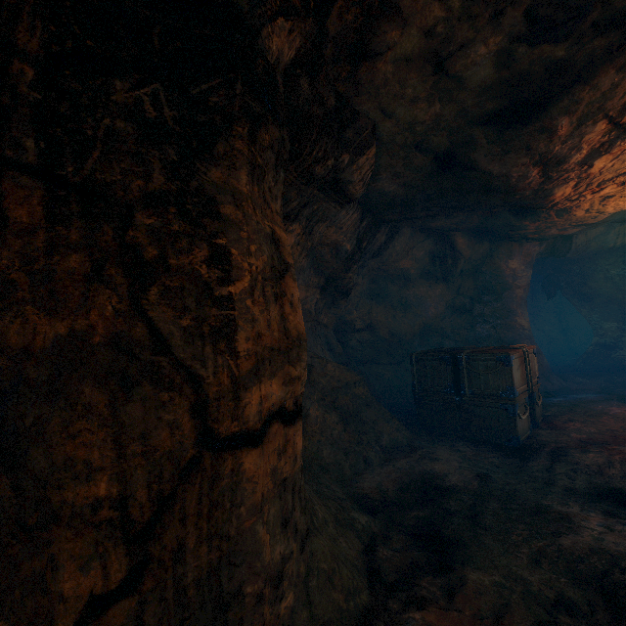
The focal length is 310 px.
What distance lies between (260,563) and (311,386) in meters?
4.27

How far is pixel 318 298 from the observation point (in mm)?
7910

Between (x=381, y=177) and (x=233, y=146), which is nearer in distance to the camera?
(x=233, y=146)

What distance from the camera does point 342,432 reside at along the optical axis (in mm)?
5551

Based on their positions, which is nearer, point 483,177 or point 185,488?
point 185,488

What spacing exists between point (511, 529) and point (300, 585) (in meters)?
2.50

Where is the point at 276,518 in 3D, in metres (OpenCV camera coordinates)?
(-0.24, 1.36, 2.07)

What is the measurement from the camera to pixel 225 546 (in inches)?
68.8

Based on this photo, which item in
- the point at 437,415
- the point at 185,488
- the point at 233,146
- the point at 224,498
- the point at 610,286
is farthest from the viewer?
the point at 610,286

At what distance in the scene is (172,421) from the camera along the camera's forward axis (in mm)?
1625

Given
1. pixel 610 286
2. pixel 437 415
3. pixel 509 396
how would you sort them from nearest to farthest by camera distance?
pixel 509 396 < pixel 437 415 < pixel 610 286

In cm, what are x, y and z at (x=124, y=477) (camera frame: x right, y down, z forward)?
(-92, 80, 153)

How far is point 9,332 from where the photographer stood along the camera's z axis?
170 centimetres

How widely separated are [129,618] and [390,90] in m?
5.04

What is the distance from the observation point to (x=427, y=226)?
9.00 meters

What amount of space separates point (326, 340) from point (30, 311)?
24.4 ft

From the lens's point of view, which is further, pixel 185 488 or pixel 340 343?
pixel 340 343

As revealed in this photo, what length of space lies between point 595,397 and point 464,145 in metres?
8.36

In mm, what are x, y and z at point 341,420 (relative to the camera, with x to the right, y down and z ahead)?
(533, 1978, 5781)

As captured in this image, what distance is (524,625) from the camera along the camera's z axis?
7.54ft

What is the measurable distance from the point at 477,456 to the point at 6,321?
21.0 ft

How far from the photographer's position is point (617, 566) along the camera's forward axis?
2703 mm

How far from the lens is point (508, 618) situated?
2.35 meters
